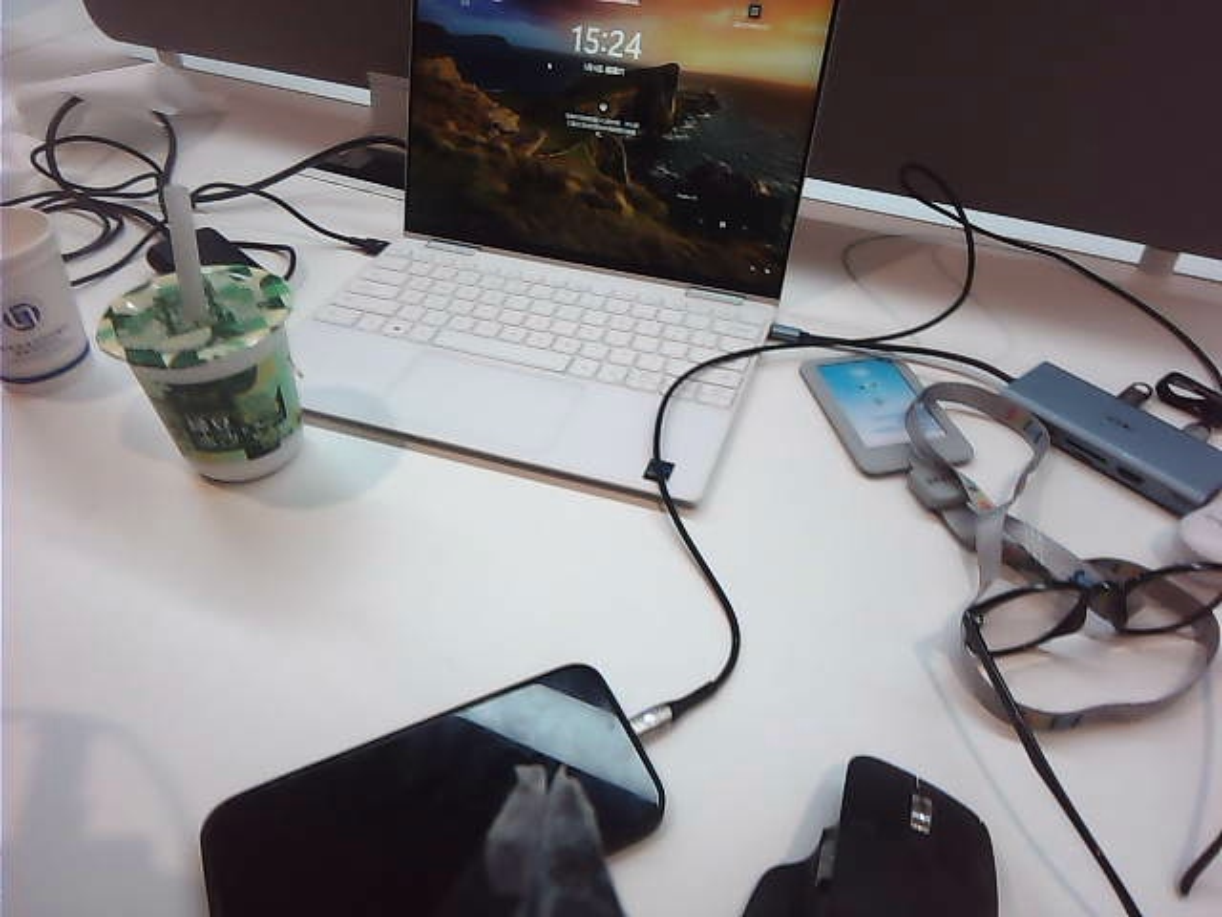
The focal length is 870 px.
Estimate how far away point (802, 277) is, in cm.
65.2
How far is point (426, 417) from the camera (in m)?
0.516
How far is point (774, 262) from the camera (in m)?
0.605
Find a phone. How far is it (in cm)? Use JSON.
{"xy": [367, 831], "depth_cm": 32.6}
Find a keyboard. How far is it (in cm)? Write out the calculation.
Location: (569, 323)
Endpoints: (348, 284), (724, 351)
Apparent size = sqrt((724 - 348)^2 + (351 - 284)^2) = 382 px
Physical size ≈ 27.5 cm
Distance = focal length * physical size / apparent size = 870 * 27.5 / 382 = 62.6 cm
